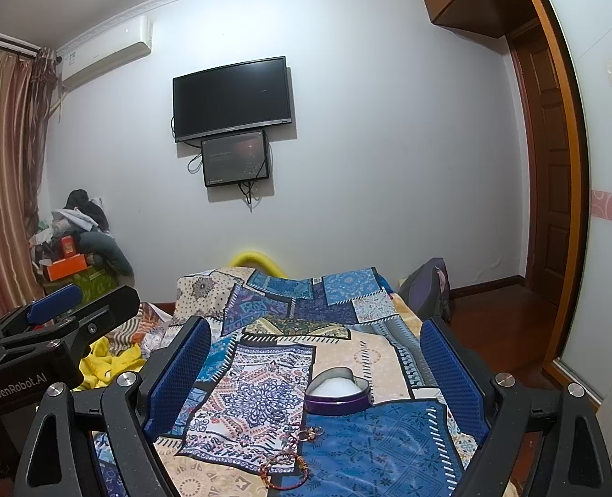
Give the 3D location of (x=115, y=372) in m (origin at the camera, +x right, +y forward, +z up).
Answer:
(-0.510, 0.579, -0.333)

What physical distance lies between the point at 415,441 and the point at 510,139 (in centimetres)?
218.8

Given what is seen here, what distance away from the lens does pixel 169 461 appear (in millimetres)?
263

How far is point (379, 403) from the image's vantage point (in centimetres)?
37.9

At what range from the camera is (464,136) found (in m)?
1.59

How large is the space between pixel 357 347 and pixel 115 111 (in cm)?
209.5

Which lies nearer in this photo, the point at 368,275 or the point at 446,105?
the point at 368,275

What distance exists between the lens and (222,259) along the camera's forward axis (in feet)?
5.75

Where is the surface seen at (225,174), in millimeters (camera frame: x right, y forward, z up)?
(-465, 1563, 428)

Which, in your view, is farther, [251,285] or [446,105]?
[446,105]

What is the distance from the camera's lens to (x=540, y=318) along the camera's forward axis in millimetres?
1358

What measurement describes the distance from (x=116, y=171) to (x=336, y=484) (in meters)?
2.08

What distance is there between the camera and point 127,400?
67mm

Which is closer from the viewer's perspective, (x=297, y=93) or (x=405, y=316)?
(x=405, y=316)

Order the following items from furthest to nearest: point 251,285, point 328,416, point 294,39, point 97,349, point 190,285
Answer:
point 294,39, point 251,285, point 190,285, point 97,349, point 328,416

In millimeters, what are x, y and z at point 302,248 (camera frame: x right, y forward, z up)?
(-21, 1746, -1)

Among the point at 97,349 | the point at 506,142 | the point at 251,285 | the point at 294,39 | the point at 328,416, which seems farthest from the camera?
the point at 506,142

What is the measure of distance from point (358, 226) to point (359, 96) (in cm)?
82.1

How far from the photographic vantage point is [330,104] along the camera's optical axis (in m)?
1.55

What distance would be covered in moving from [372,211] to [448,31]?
151.4 cm

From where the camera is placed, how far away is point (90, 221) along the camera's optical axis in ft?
4.93

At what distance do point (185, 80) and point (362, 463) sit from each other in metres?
1.92

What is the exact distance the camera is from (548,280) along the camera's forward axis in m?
1.48
